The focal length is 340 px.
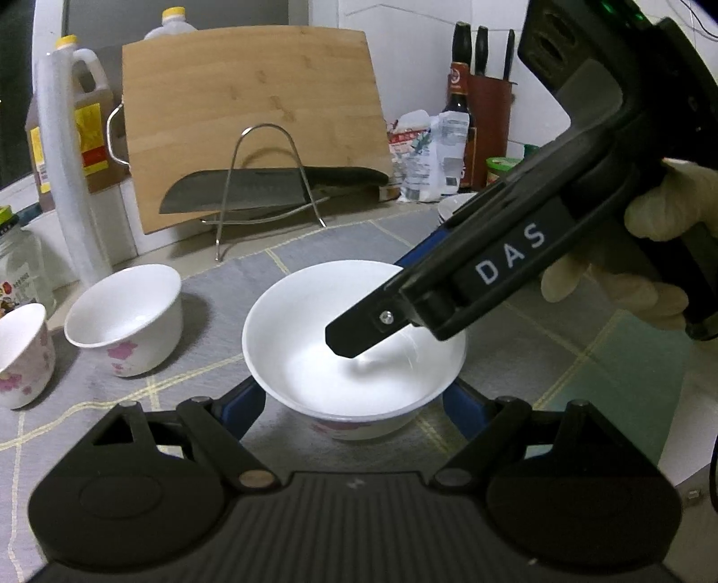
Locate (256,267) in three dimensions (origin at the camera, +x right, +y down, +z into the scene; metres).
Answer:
(-0.106, -0.035, 0.349)

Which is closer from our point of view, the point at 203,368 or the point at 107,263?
the point at 203,368

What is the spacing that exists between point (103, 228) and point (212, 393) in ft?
1.04

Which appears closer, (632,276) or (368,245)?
(632,276)

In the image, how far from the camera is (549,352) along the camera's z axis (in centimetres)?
23.2

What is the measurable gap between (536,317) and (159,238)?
467 millimetres

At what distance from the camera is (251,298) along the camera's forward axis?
30.0 centimetres

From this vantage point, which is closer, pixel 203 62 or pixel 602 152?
pixel 602 152

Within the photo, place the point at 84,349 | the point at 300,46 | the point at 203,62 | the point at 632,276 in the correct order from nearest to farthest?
the point at 632,276 → the point at 84,349 → the point at 203,62 → the point at 300,46

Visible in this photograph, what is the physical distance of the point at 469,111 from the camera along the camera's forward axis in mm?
476

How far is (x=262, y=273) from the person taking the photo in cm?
33.7

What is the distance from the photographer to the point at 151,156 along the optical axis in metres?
0.30

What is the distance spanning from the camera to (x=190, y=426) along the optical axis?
77 mm

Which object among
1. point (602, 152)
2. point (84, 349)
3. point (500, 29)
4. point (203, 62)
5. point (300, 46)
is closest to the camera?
point (602, 152)

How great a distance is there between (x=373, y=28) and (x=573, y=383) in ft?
1.96

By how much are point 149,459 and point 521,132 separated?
0.71 m

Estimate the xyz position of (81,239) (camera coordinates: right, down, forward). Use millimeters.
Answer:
(-305, -68, 276)

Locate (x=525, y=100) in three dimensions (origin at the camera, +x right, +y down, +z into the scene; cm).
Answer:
(33.0, -38.7, 50.0)

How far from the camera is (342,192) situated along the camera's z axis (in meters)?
0.46

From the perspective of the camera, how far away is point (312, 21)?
444 mm

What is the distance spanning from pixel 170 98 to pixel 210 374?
31.4 cm

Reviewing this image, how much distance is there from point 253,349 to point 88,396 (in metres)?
0.17

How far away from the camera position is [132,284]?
250 mm
